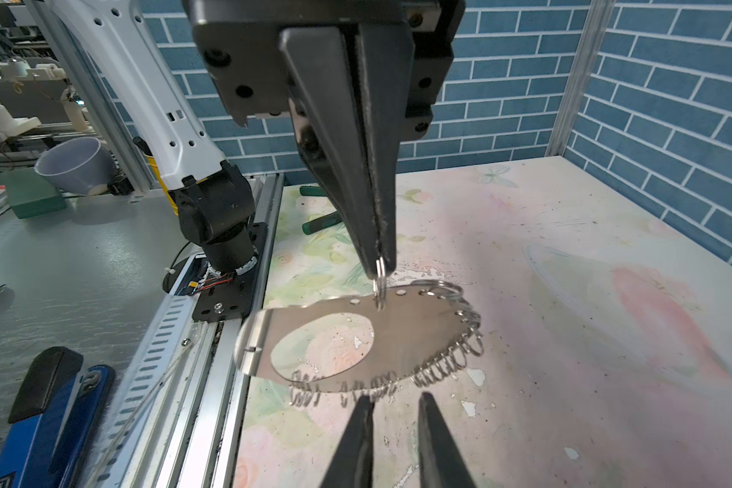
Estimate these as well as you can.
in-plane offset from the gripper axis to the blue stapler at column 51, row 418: left by 0.302m / down by 0.159m
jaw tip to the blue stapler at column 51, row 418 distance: 0.356m
